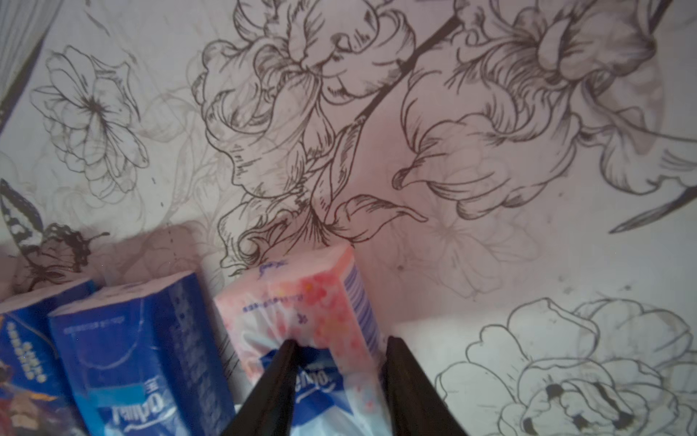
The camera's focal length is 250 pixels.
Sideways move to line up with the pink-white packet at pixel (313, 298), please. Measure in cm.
1.1 cm to the left.
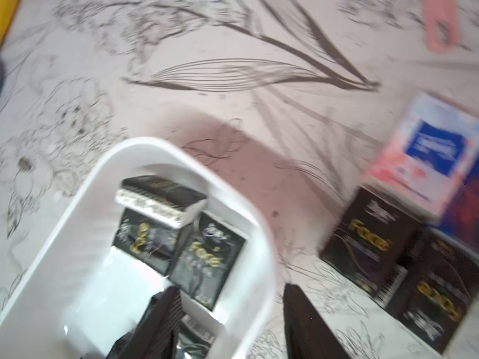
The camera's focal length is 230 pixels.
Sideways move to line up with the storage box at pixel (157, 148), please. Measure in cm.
6.2 cm to the left.
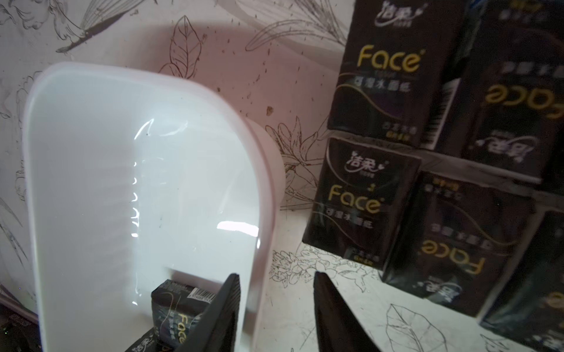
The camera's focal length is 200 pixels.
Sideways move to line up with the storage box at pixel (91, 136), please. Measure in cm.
14.1 cm to the left.
